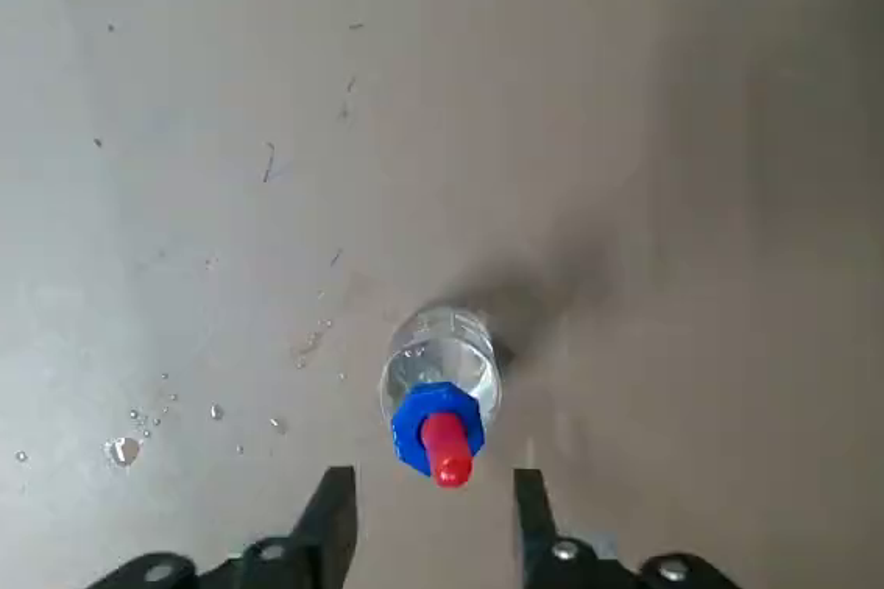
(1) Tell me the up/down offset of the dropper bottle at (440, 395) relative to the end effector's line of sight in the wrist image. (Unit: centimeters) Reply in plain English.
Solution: Nudge it 0.4 cm up.
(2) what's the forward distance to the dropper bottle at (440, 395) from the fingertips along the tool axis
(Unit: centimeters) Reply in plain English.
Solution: About 7.4 cm.
